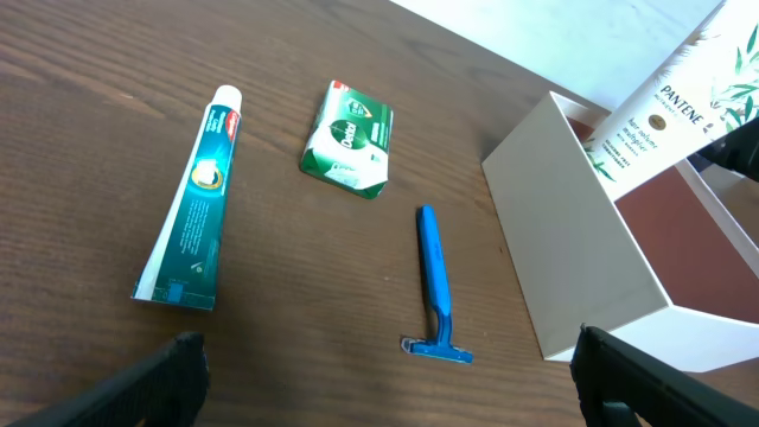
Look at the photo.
1. In the real world, how wide is the green soap packet at pixel (346, 153) (mm)?
About 55 mm
2. Which is closer to the camera if you compare the green soap packet at pixel (346, 153) and the razor at pixel (435, 349)?
The razor
